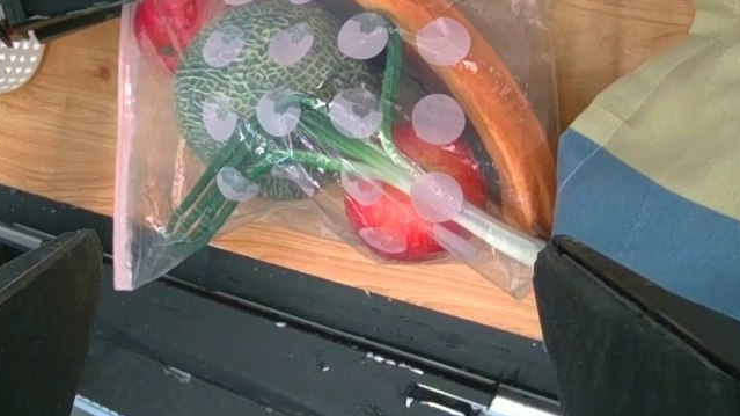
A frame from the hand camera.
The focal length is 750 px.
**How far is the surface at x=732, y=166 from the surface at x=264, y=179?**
236 mm.

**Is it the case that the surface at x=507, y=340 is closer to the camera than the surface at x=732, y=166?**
No.

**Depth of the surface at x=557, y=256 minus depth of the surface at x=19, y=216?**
-525 mm.

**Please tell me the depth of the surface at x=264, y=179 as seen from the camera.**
421 mm.

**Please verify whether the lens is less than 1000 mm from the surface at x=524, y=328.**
Yes.

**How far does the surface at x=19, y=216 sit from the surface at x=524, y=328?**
465 mm.

